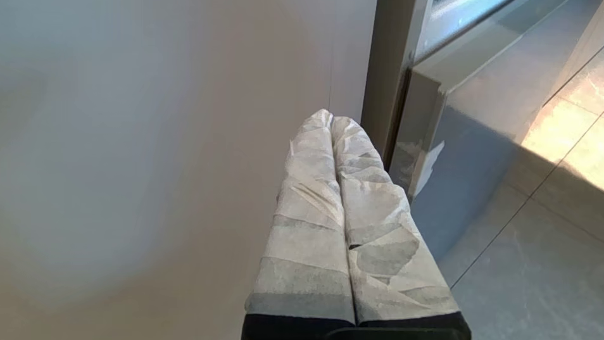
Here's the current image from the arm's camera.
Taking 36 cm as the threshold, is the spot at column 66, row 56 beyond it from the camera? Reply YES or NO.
NO
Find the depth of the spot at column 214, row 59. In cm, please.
~30.7 cm
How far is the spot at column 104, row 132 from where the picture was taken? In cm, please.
~27.6 cm
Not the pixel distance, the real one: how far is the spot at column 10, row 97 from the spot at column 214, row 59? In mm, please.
~134 mm
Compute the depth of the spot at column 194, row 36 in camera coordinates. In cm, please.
~28.3 cm
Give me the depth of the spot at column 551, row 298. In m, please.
~1.132 m
